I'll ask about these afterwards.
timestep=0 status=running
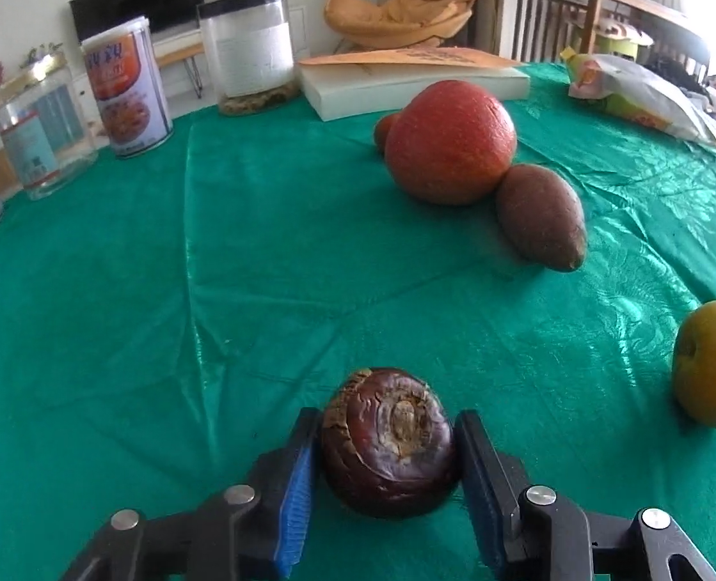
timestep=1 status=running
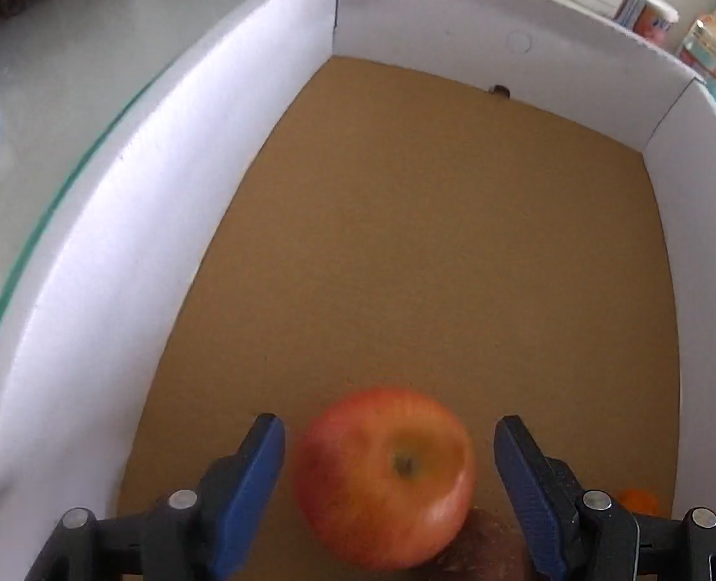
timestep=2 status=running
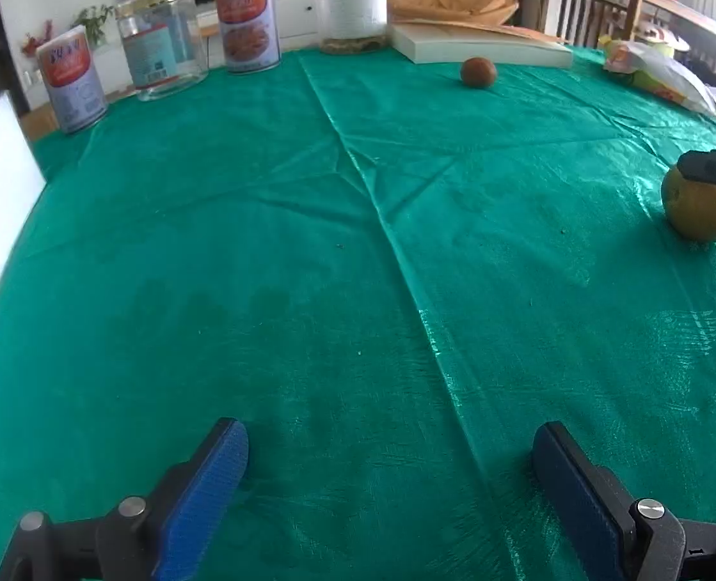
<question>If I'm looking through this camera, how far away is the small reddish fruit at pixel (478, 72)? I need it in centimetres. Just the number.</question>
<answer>29.0</answer>
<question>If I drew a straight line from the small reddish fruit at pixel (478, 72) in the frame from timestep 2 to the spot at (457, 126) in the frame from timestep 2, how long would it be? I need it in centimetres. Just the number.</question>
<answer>9.3</answer>
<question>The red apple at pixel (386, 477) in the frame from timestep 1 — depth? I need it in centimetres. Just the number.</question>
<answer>9.2</answer>
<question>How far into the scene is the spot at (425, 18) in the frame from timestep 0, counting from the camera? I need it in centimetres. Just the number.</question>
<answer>142.0</answer>
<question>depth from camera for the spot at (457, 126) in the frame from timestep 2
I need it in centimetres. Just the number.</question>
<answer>24.7</answer>
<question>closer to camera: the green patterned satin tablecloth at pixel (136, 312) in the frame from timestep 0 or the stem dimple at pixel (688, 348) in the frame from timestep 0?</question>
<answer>stem dimple</answer>
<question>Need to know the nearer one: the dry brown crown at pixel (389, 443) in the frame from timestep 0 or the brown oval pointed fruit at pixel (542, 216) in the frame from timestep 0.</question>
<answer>dry brown crown</answer>
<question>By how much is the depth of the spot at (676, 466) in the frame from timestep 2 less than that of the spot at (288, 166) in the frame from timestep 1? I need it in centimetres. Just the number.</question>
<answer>11.7</answer>
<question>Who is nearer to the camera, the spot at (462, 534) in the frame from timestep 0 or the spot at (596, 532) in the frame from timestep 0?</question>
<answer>spot at (596, 532) in the frame from timestep 0</answer>
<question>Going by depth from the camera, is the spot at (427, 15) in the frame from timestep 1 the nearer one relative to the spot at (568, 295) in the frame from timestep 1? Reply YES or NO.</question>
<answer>NO.</answer>
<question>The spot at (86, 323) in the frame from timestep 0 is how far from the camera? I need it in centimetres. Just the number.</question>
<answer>16.7</answer>
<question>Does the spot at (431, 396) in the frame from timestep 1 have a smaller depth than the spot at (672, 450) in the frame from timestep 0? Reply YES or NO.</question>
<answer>NO.</answer>
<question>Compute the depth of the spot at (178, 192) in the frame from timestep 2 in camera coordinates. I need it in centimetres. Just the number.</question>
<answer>21.4</answer>
